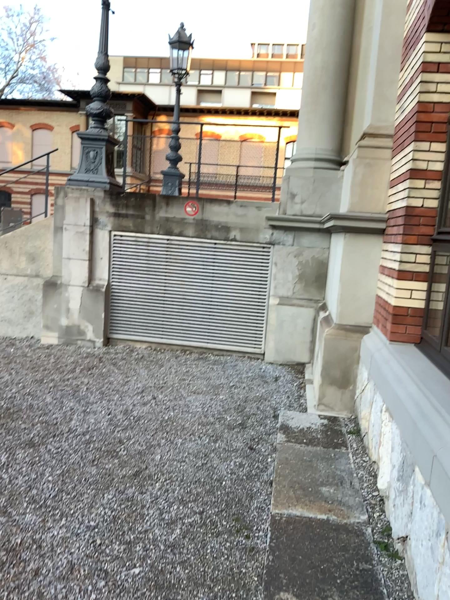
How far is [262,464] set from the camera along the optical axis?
3.71 meters

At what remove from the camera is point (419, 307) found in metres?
3.76

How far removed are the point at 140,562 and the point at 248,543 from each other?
0.60 metres

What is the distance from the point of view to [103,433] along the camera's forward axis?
13.3 feet

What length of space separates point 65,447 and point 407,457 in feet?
8.08

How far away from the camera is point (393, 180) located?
391 cm

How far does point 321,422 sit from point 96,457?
2038 mm

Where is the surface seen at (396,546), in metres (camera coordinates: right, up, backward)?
(0.94, -1.37, -2.71)

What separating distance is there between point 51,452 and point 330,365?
2.61 meters

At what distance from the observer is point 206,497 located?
10.5ft

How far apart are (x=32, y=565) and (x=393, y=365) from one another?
2.46m

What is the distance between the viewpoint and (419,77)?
12.2ft

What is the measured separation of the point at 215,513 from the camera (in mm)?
3014

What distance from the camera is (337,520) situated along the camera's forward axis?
9.73ft

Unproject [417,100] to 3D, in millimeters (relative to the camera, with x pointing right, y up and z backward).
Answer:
(1453, 1449, -3752)

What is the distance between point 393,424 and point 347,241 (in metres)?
2.37

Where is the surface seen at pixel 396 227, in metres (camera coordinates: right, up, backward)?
(1.35, 0.52, -3.91)

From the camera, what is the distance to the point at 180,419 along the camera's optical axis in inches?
177
